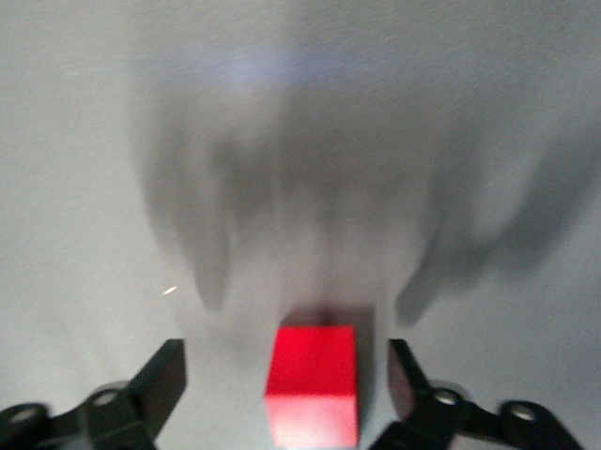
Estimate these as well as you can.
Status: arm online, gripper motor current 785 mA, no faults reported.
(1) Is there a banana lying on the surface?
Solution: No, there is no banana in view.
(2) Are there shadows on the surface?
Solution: Yes, there are.
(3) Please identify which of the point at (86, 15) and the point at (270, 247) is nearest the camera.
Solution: The point at (86, 15)
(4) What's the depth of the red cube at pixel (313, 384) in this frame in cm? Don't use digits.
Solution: Fourteen centimetres
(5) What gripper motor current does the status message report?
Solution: The status message reports a gripper motor current of 785 mA.
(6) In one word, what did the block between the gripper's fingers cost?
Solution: Unknown
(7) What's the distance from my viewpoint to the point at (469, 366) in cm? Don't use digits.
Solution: Seventeen centimetres
